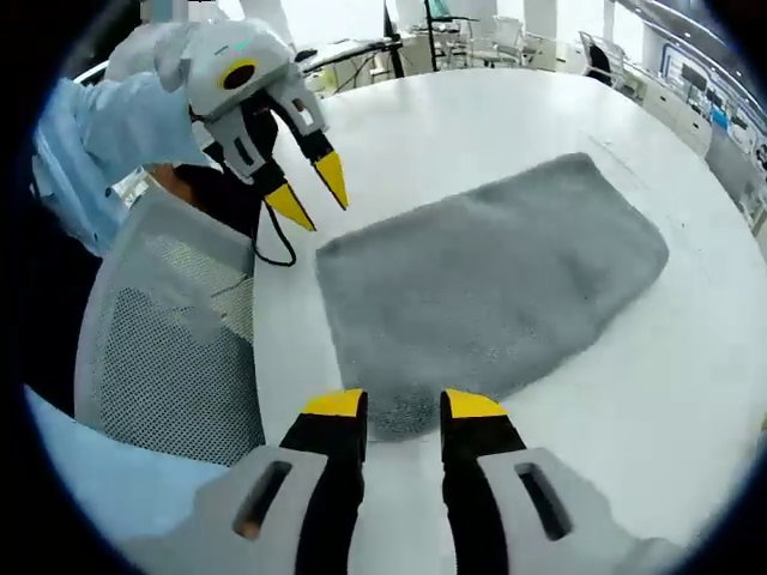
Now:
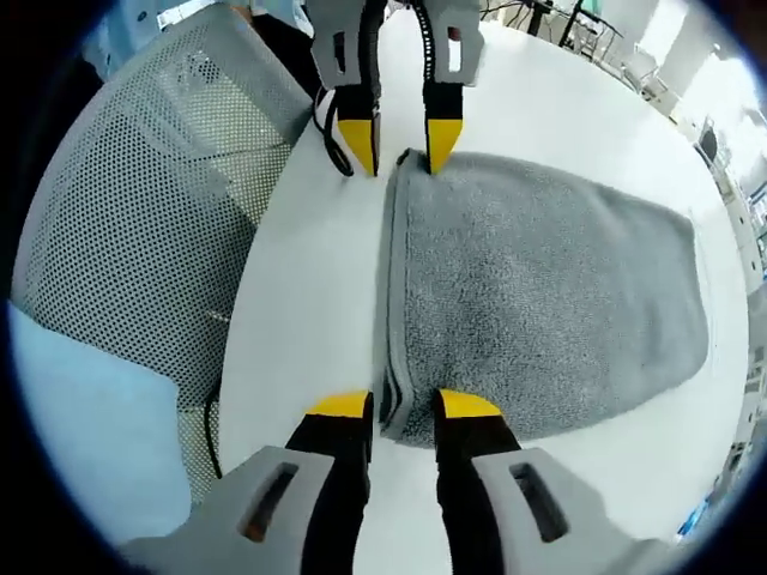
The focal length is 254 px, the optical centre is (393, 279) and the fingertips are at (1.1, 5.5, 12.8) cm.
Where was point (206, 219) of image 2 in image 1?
[214, 348]
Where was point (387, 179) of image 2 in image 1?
[315, 267]
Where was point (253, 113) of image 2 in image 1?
[216, 262]
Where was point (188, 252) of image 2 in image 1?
[210, 373]
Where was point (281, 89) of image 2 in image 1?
[226, 238]
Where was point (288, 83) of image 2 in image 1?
[229, 231]
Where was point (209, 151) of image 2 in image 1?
[197, 299]
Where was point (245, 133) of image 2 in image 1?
[217, 278]
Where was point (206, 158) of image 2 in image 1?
[198, 304]
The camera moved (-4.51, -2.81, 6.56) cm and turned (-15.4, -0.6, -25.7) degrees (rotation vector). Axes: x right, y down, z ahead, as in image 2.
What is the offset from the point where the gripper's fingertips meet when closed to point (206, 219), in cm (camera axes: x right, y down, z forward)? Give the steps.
Match in image 1: (214, 348)
Lens distortion: too large to triangulate
Depth: about 15.7 cm
Right of the camera: about -14.8 cm
Down from the camera: about -4.8 cm
Offset = (right, down, depth) - fingertips = (-14.8, -4.8, 15.7) - (1.1, 5.5, 12.8) = (-15.9, -10.3, 2.9) cm
Would the fingertips close on that exact spot? no
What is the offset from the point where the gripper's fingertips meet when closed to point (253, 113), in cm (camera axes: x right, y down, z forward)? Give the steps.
Match in image 1: (216, 262)
Lens distortion: too large to triangulate
Depth: about 16.9 cm
Right of the camera: about -12.8 cm
Down from the camera: about -15.3 cm
Offset = (right, down, depth) - fingertips = (-12.8, -15.3, 16.9) - (1.1, 5.5, 12.8) = (-13.9, -20.8, 4.1) cm
Would the fingertips close on that exact spot? no
